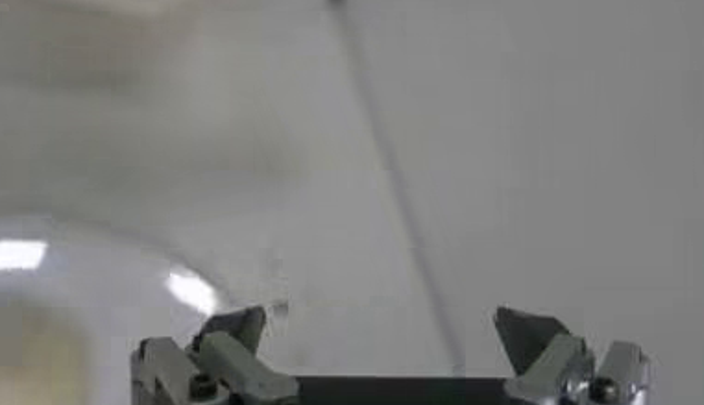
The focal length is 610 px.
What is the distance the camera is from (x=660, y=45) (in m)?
0.42

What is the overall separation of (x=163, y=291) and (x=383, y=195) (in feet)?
0.55

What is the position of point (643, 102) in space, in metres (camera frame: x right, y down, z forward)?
(0.210, -0.072, 0.430)

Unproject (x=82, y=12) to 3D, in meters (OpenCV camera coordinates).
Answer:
(-0.163, -0.115, 0.360)

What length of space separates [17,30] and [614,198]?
1.368ft

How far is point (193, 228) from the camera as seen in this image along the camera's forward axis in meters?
0.35

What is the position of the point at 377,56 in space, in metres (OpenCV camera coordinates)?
(0.020, -0.114, 0.467)

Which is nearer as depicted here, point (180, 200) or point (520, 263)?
point (180, 200)

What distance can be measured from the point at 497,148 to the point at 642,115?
0.378ft

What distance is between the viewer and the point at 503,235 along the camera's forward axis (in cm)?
48.4

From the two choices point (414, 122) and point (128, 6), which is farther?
point (414, 122)

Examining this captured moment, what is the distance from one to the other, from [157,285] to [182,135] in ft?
0.30

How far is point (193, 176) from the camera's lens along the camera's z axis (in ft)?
1.19

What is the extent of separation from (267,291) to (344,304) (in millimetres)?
55

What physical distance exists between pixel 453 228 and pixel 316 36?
0.18 meters

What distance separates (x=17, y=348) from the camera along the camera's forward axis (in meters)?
0.30

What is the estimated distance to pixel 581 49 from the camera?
0.47 metres

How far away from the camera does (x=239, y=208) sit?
1.227ft

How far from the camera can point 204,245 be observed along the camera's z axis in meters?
0.36

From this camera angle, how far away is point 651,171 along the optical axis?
430mm
